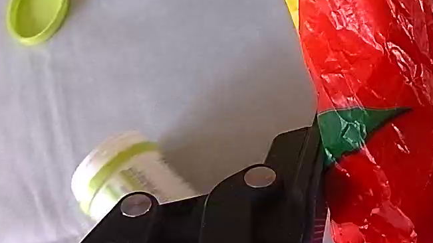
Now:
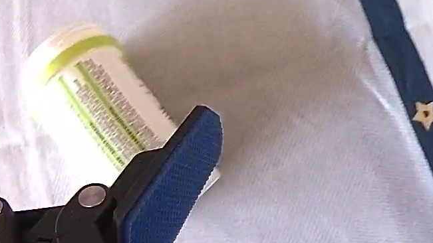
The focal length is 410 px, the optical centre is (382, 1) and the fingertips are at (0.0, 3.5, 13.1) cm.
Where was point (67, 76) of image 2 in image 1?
[114, 183]
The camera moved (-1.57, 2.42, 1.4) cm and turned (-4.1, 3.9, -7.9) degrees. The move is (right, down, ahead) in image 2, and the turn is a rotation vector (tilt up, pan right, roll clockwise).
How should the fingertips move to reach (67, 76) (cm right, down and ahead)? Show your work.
Match in image 1: (114, 183)
Lens distortion: too large to triangulate
Depth by eye ≈ 12.3 cm
Right of the camera ≈ -12.3 cm
Down from the camera ≈ 2.9 cm
From the fingertips = (right, down, depth) − fingertips = (-12.3, 2.9, 12.3) − (0.0, 3.5, 13.1) = (-12.3, -0.6, -0.8) cm
Between the fingers? no
